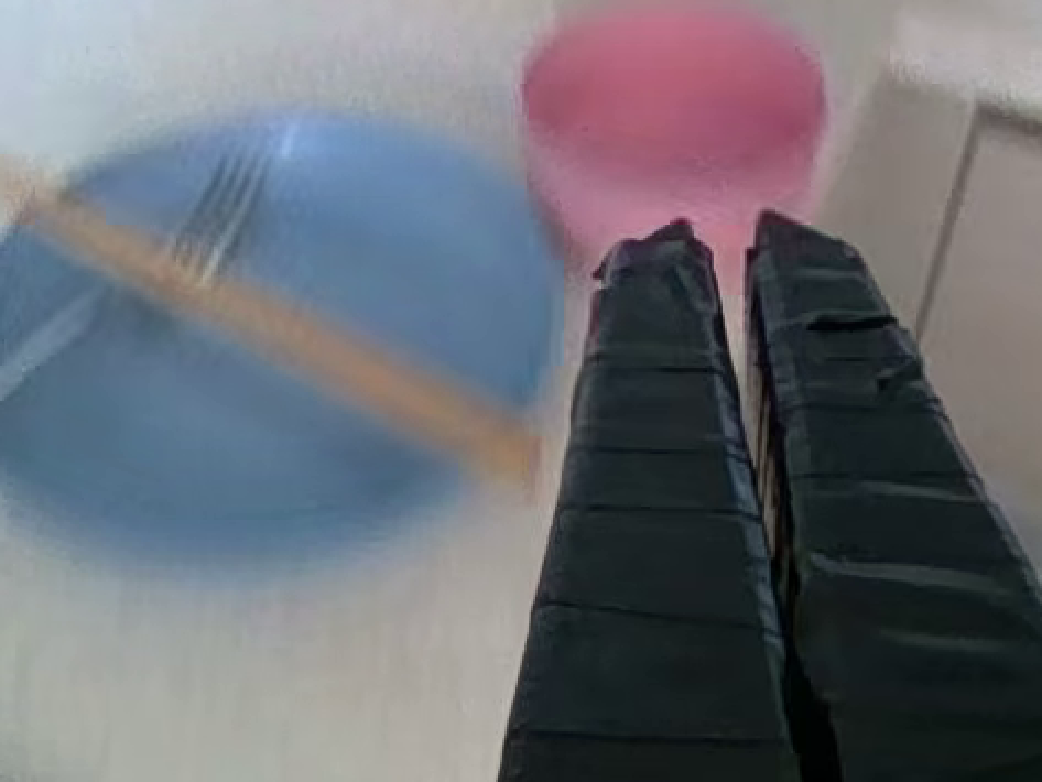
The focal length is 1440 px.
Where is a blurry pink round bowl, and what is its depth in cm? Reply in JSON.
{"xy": [670, 106], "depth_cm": 56.7}
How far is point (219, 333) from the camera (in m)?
0.503
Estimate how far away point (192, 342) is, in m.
0.500
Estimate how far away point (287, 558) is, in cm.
43.1
